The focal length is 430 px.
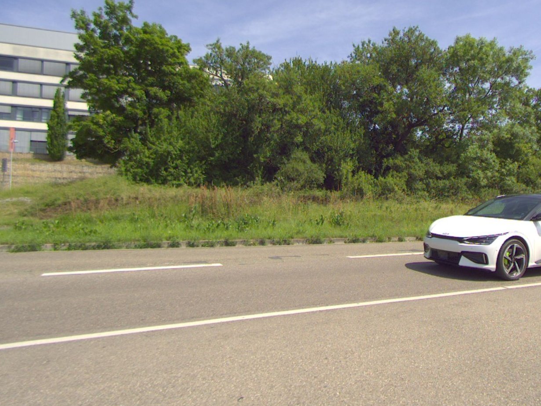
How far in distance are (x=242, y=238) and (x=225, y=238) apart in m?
0.49

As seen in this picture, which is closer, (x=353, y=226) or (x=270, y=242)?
(x=270, y=242)

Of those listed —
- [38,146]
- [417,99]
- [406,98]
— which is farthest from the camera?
[38,146]

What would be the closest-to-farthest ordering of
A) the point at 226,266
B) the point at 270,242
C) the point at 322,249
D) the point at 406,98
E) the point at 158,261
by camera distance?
the point at 226,266 → the point at 158,261 → the point at 322,249 → the point at 270,242 → the point at 406,98

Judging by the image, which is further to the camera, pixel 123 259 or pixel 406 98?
pixel 406 98

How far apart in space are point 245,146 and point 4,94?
225 ft

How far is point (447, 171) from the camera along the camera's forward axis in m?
25.4

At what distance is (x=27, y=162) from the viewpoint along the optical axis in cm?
7289

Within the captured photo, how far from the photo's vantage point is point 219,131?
2654 centimetres

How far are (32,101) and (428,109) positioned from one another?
249 feet

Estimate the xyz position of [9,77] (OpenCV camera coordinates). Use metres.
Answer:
(-44.05, -20.60, 79.91)

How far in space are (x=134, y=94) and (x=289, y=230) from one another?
22.1 m

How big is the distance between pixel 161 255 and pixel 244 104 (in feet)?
66.8

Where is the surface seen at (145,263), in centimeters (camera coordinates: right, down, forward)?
(-242, 113, 892)

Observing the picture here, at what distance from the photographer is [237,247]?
37.3 ft

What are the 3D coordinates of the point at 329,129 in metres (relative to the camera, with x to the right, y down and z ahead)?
(3.96, -4.71, 28.64)

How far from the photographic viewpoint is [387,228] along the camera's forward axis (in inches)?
571

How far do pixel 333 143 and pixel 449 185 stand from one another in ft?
24.1

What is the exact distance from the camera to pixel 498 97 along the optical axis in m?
31.1

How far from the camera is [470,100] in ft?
83.2

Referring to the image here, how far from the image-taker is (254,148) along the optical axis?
2758 centimetres

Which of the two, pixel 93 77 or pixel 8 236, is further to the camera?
pixel 93 77

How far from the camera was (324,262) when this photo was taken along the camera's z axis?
28.9ft
